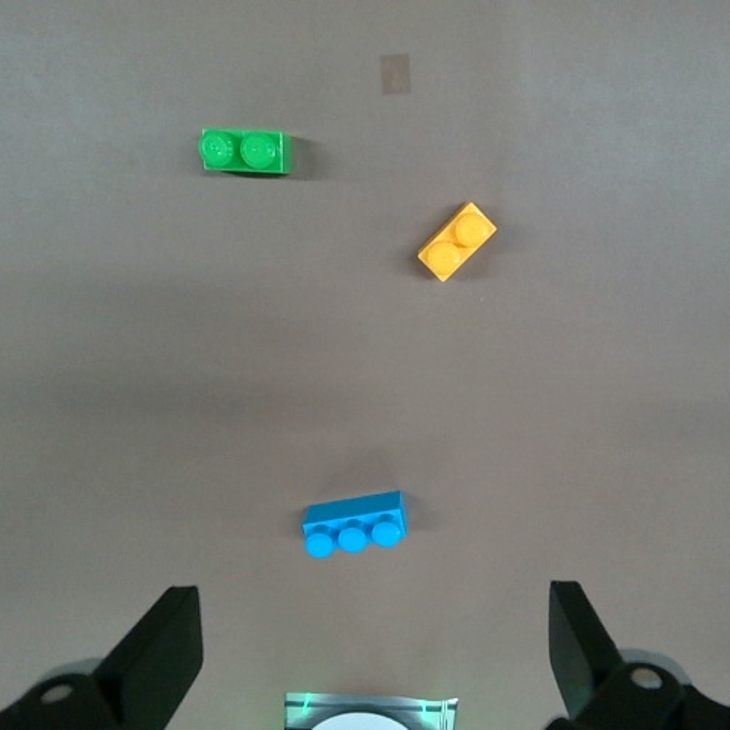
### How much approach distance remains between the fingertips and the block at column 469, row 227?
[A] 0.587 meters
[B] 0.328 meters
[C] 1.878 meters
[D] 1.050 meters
B

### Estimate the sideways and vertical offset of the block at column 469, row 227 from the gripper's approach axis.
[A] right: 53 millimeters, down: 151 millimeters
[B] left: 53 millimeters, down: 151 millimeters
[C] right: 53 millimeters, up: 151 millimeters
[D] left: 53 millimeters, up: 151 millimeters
C

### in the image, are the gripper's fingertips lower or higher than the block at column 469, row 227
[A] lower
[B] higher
A

